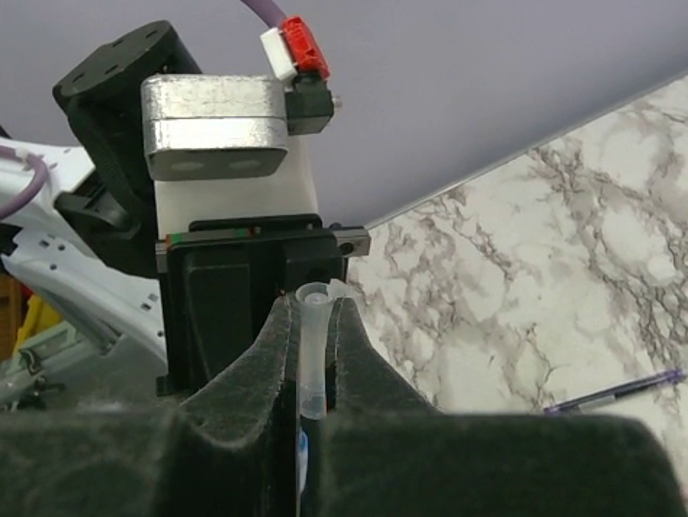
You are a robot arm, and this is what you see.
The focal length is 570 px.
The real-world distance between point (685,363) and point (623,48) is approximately 449 millimetres.
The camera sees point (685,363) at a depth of 472 millimetres.
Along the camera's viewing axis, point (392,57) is 670 millimetres out.
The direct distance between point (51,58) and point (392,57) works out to 378 millimetres.
